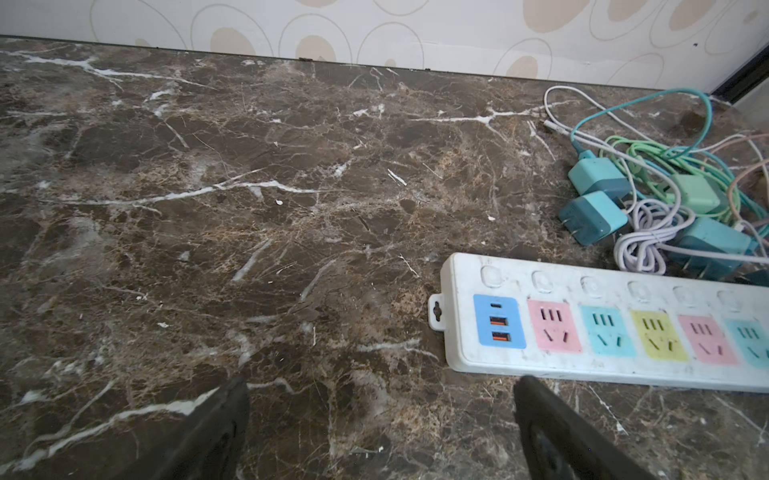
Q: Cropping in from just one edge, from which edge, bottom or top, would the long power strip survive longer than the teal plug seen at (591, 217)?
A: top
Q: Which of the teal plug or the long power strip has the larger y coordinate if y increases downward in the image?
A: the long power strip
